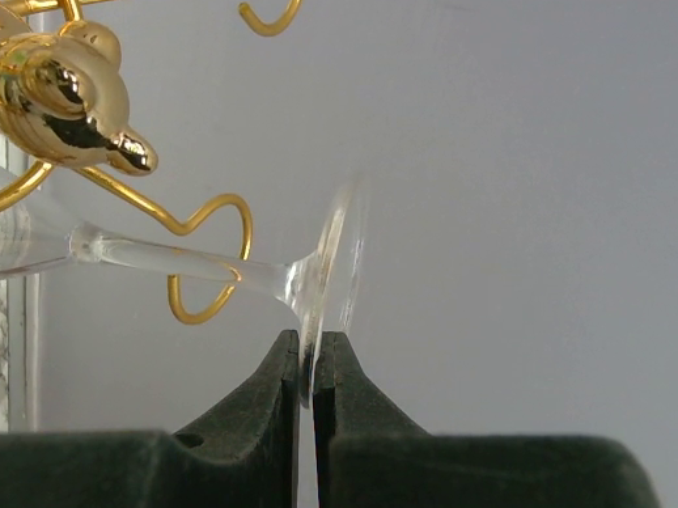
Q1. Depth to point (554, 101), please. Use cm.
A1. 31

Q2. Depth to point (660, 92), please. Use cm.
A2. 29

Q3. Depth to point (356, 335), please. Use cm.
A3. 39

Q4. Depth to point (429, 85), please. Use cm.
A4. 34

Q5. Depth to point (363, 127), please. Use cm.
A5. 36

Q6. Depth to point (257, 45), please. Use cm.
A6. 37

